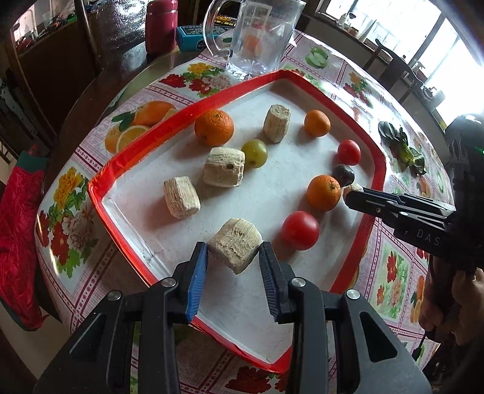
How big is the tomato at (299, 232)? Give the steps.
True size: about 3.0 cm
Edges: (292, 248), (309, 213)
Apparent size = sqrt((309 - 292)^2 + (248 - 213)^2) = 39 px
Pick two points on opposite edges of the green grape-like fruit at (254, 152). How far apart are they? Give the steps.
True size: about 2.6 cm
Edges: (251, 140), (259, 167)
Apparent size = sqrt((259 - 251)^2 + (167 - 140)^2) = 28 px
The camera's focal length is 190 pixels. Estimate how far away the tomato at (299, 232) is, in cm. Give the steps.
Distance from the camera = focal length * true size / apparent size = 190 * 3.0 / 39 = 14.6 cm
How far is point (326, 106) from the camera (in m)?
0.23
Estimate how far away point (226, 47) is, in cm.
20.2
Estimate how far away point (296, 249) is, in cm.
15.4
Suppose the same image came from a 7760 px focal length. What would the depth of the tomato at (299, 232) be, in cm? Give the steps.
Distance from the camera = focal length * true size / apparent size = 7760 * 3.0 / 39 = 596.9 cm
